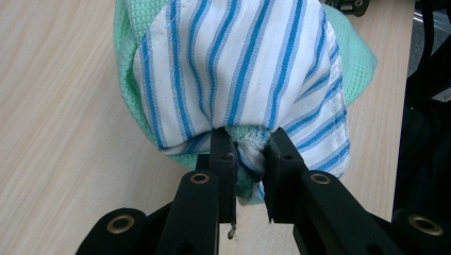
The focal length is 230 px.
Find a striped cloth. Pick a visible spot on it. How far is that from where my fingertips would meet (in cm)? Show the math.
Where the fingertips would meet: pixel (246, 140), depth ~ 11.2 cm
Striped cloth: pixel (237, 65), depth ~ 8.2 cm
Ahead = object depth - fingertip depth = 8.2 - 11.2 = -3.0 cm
Right of the fingertips ~ -0.6 cm
Down from the fingertips ~ -2.9 cm
Total distance = sqrt(ahead**2 + right**2 + down**2) = sqrt((-3.0)**2 + (-0.6)**2 + (-2.9)**2) = 4.2 cm
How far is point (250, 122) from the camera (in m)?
0.085
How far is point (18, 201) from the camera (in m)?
0.175
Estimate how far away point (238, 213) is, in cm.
19.1
